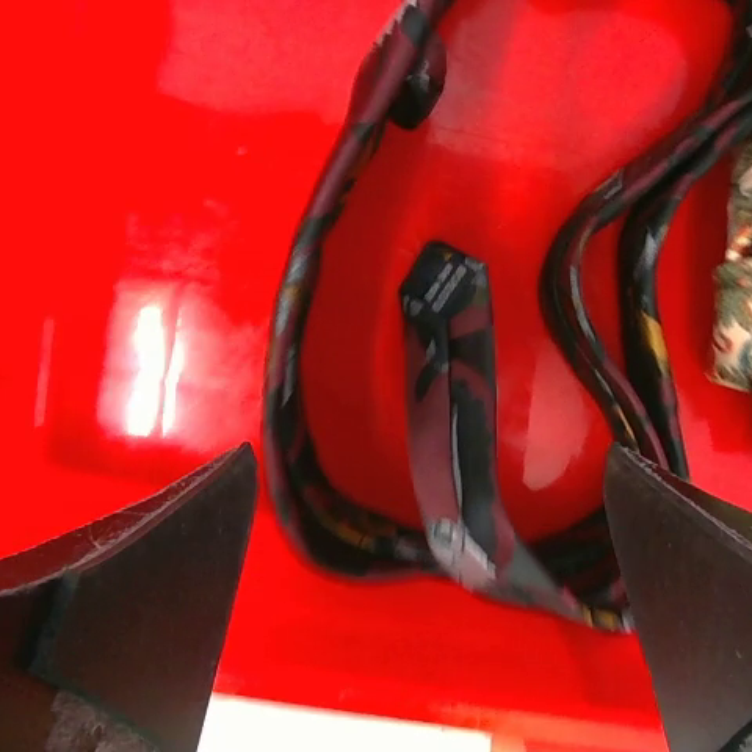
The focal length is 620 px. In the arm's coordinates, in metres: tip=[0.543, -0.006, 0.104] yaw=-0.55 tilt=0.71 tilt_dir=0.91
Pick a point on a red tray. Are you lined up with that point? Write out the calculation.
Red tray: at (133, 148)
Going straight down, the gripper lands at: (414, 416)
Error right in the image ≈ -0.092 m
Error up in the image ≈ 0.088 m
Image right, in the arm's axes = (cos(yaw), sin(yaw)) = (cos(-0.55), sin(-0.55)) = (0.853, -0.523)
Image up, in the arm's axes = (-sin(yaw), cos(yaw)) = (0.523, 0.853)
Move = error right * image right + error up * image up = -0.092 * (0.853, -0.523) + 0.088 * (0.523, 0.853) = (-0.032, 0.123) m
Goal = tip + move = (0.543, -0.006) + (-0.032, 0.123) = (0.511, 0.117) m
Distance to move = sqrt((-0.032)^2 + 0.123^2) = 0.127 m
Lined up (within 0.02 m)? 0.127 >= 0.02, so no
